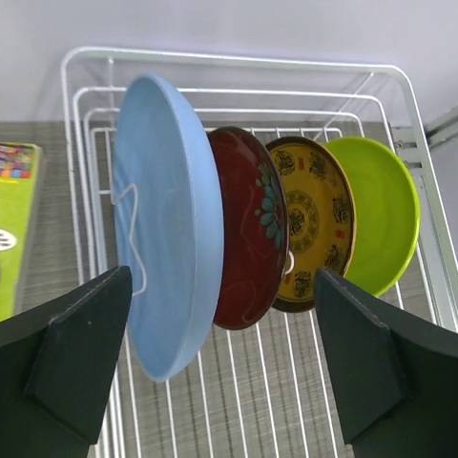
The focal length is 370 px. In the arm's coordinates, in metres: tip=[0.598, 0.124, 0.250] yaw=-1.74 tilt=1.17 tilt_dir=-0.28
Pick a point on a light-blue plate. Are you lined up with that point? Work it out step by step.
Light-blue plate: pixel (164, 157)
Where the gripper would land if lowered vertically: (206, 281)
Gap right in the image: about -0.018 m
Gap up in the image: about 0.086 m
Image right, in the arm's axes = (cos(yaw), sin(yaw)) = (cos(-1.74), sin(-1.74)) = (-0.168, -0.986)
Image up, in the arm's axes = (-sin(yaw), cos(yaw)) = (0.986, -0.168)
Move = gap right * image right + gap up * image up = -0.018 * (-0.168, -0.986) + 0.086 * (0.986, -0.168) = (0.088, 0.003) m
New position = tip + move = (0.598, 0.124) + (0.088, 0.003) = (0.686, 0.127) m
Distance to move = sqrt(0.088^2 + 0.003^2) = 0.088 m
Lined up (within 0.02 m)? 0.088 >= 0.02, so no
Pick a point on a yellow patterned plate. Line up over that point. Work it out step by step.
Yellow patterned plate: pixel (315, 183)
Where the gripper would land if lowered vertically: (206, 281)
Gap right in the image: about 0.110 m
Gap up in the image: about 0.098 m
Image right, in the arm's axes = (cos(yaw), sin(yaw)) = (cos(-1.74), sin(-1.74)) = (-0.168, -0.986)
Image up, in the arm's axes = (-sin(yaw), cos(yaw)) = (0.986, -0.168)
Move = gap right * image right + gap up * image up = 0.110 * (-0.168, -0.986) + 0.098 * (0.986, -0.168) = (0.078, -0.125) m
New position = tip + move = (0.598, 0.124) + (0.078, -0.125) = (0.676, -0.001) m
Distance to move = sqrt(0.078^2 + (-0.125)^2) = 0.147 m
Lined up before moving (within 0.02 m)? 0.147 >= 0.02, so no
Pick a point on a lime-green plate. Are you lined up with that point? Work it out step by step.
Lime-green plate: pixel (387, 207)
Where the gripper would land if lowered vertically: (206, 281)
Gap right in the image: about 0.168 m
Gap up in the image: about 0.078 m
Image right, in the arm's axes = (cos(yaw), sin(yaw)) = (cos(-1.74), sin(-1.74)) = (-0.168, -0.986)
Image up, in the arm's axes = (-sin(yaw), cos(yaw)) = (0.986, -0.168)
Move = gap right * image right + gap up * image up = 0.168 * (-0.168, -0.986) + 0.078 * (0.986, -0.168) = (0.049, -0.179) m
New position = tip + move = (0.598, 0.124) + (0.049, -0.179) = (0.647, -0.055) m
Distance to move = sqrt(0.049^2 + (-0.179)^2) = 0.186 m
Lined up (within 0.02 m)? 0.186 >= 0.02, so no
